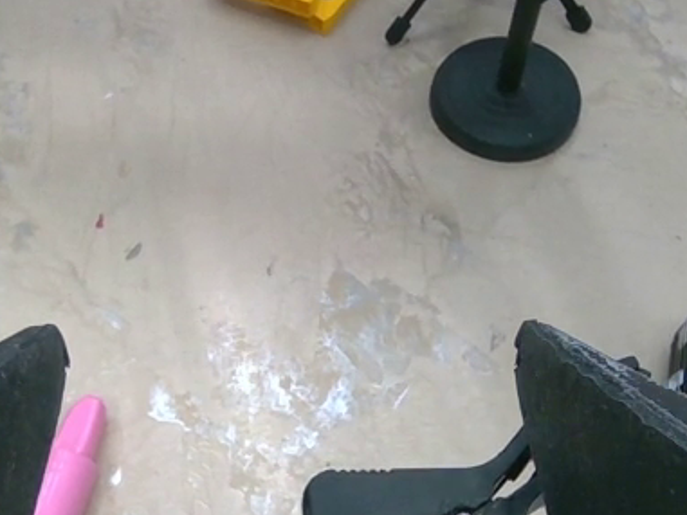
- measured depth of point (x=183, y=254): 51 cm.
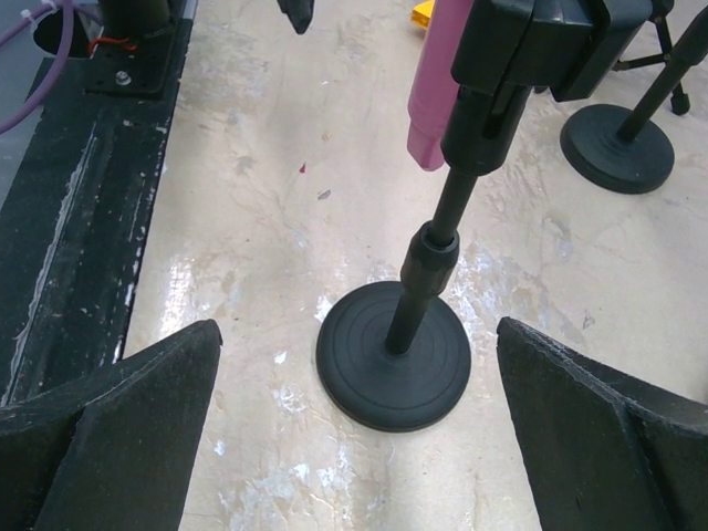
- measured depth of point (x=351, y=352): 33 cm.
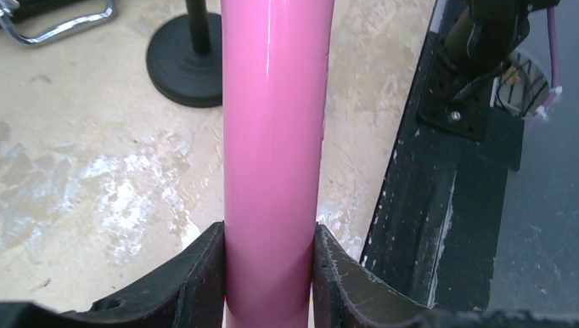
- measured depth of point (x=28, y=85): 34 cm.
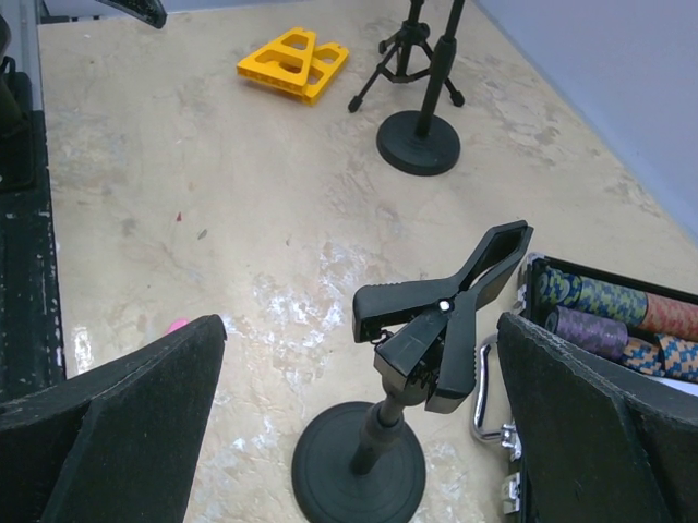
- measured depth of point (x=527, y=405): 12 cm.
